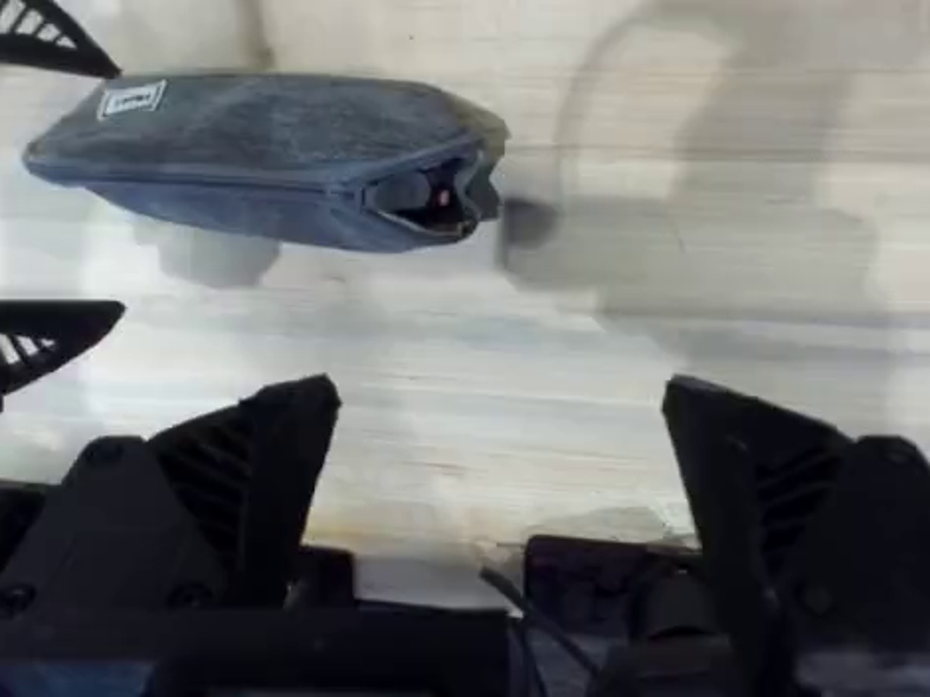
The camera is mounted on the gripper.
[request] the bag how wide
Reply in plain English.
[reply] 3.2 in
[request] If you measured the bag with a tape, what would you get along its longest side? Reply in plain English.
[reply] close to 9.1 in
[request] What's the camera depth reading for the small white label? Reply in plain English.
[reply] The small white label sits about 14.8 in away.
[request] Tell me the distance from the camera to the bag. Reply in plain English.
[reply] Looks like 13.1 in.
[request] Quick check: how far is the bag at 333,161 from the small white label at 135,98? Reply in plain English.
[reply] It's about 5.1 in.
